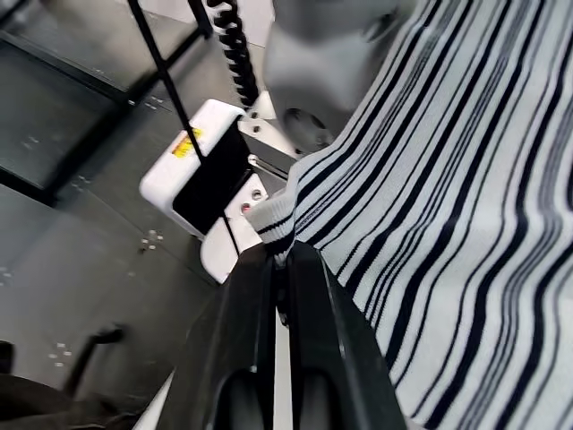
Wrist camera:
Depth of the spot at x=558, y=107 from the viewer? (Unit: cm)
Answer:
About 12.7 cm.
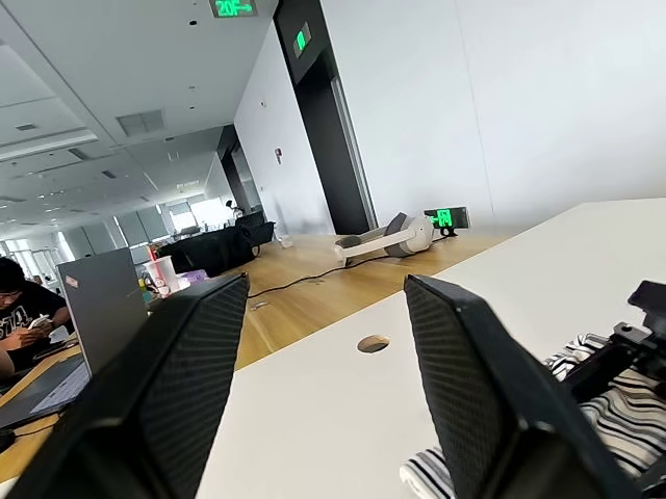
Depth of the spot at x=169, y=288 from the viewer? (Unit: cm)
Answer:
About 102.6 cm.
